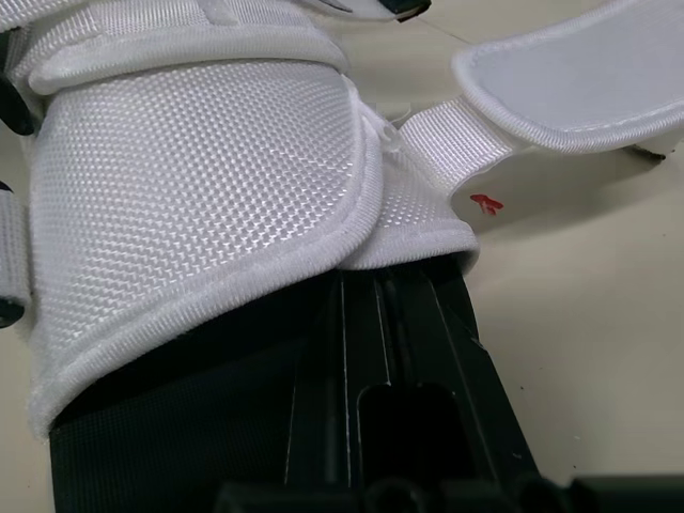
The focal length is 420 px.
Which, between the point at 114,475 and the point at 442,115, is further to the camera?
the point at 442,115

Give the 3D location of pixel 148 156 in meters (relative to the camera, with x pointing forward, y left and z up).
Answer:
(0.077, 0.036, 0.019)

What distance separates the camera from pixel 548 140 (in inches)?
3.69

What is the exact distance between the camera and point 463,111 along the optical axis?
0.10m

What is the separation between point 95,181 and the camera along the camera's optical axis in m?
0.08

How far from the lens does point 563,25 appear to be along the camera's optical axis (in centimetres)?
10.6

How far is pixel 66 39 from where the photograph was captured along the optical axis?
0.278ft

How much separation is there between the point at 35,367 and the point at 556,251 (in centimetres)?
13.8

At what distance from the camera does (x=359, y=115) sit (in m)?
0.09

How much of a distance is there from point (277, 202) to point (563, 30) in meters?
0.09

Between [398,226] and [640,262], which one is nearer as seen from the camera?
[398,226]

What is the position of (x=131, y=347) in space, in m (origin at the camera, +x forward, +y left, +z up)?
(0.066, 0.033, -0.014)

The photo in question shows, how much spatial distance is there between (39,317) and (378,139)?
0.08m

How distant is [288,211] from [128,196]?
30 millimetres

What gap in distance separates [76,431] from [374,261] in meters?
0.06

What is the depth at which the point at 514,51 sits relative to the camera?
0.10 meters

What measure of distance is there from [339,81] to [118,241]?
6.1 centimetres

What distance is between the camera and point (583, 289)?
0.393 ft

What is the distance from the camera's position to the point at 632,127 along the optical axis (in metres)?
0.10

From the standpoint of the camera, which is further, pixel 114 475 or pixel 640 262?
pixel 640 262

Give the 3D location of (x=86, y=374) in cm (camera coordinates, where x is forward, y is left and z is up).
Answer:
(6.9, 4.2, -1.9)
